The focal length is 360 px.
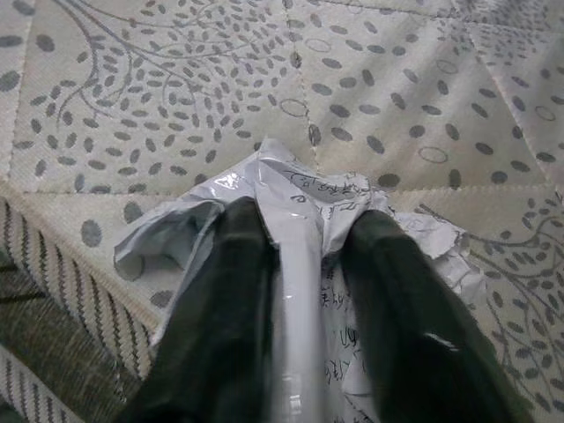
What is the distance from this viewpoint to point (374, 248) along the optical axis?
0.248 feet

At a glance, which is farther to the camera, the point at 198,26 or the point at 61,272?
the point at 198,26

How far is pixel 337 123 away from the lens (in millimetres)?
122

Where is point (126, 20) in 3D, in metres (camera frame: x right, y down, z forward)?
(-0.053, -0.065, 0.123)

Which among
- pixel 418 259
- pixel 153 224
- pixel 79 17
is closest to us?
pixel 418 259

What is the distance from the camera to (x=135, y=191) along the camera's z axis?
0.099 metres

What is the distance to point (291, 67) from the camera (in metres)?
0.129

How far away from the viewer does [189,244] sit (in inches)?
3.99

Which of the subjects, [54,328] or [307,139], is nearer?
[54,328]

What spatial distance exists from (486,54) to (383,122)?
7.1cm

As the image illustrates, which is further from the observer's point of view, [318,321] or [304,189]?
[304,189]

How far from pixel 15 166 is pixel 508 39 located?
199 millimetres

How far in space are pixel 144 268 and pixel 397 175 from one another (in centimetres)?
8.2

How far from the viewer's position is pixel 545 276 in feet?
0.368

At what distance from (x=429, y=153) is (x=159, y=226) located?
0.092m

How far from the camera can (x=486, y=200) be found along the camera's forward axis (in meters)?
0.120

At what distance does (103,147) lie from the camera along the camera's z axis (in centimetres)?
10.3

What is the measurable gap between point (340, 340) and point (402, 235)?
1.05 inches

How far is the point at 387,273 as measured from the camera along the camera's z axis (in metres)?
0.068

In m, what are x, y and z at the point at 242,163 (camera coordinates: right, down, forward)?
(-0.012, -0.014, 0.112)

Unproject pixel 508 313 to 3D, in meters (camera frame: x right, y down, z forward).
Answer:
(0.066, 0.030, 0.105)

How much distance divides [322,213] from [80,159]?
0.070 meters

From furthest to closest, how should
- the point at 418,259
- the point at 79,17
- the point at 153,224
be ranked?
the point at 79,17 → the point at 153,224 → the point at 418,259
